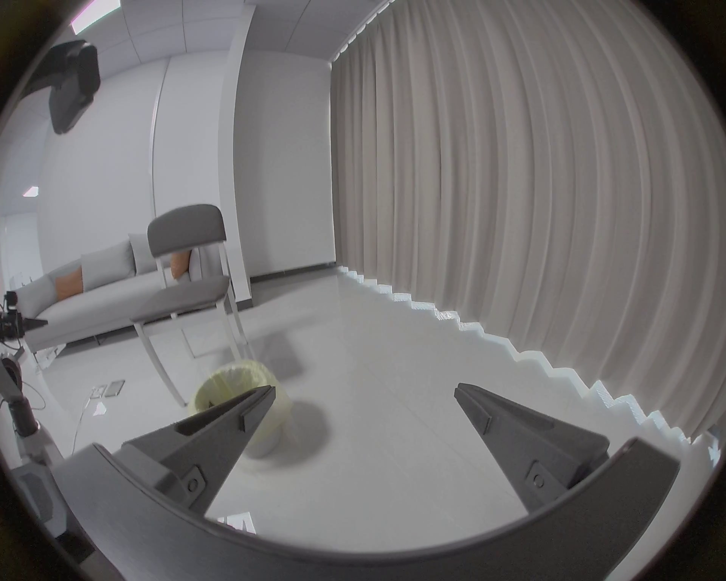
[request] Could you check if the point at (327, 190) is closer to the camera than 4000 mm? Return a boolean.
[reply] True
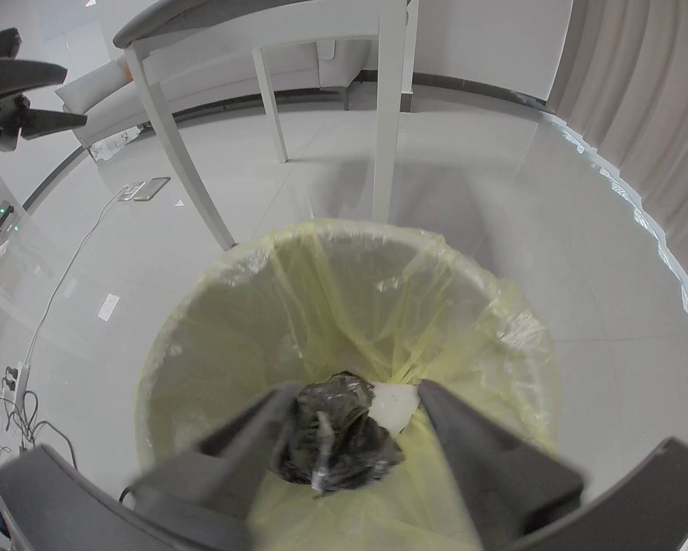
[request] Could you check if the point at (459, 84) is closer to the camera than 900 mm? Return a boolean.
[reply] False
